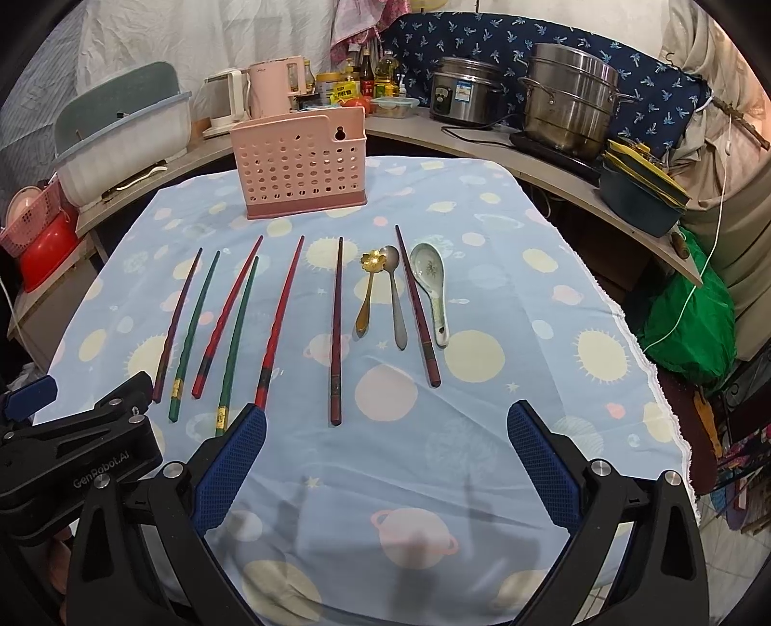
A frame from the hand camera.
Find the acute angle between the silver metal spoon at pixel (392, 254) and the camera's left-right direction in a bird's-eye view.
Approx. 84°.
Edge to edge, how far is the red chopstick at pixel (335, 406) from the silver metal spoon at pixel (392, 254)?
Approx. 43 millimeters.
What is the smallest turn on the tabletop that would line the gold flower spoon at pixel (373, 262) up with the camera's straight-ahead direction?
Approx. 2°.
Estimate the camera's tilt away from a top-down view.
Approx. 45°.
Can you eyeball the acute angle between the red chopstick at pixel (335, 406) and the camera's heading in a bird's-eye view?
Approx. 2°.
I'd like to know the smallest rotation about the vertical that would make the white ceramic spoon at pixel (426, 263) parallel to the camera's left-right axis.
Approx. 80°.
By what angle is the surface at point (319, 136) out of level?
Approx. 87°.
